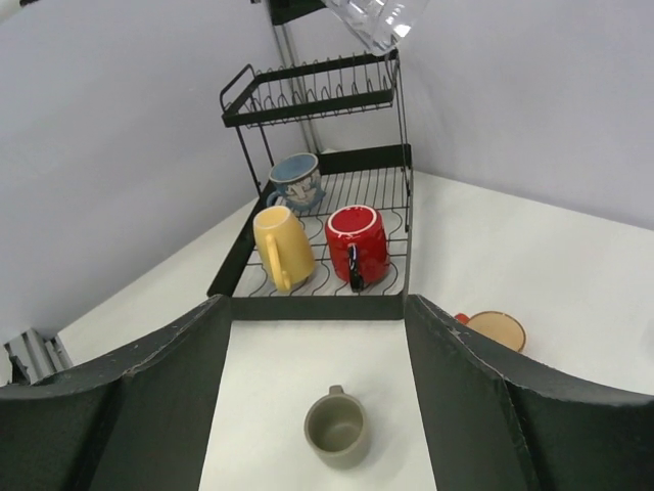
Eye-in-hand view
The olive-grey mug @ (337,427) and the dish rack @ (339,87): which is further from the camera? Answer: dish rack
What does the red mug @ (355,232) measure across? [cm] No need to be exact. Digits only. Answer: 8
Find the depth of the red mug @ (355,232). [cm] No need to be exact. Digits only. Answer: 54
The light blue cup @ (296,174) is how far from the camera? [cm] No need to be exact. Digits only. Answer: 72
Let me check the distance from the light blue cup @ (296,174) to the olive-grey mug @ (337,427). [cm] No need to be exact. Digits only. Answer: 43
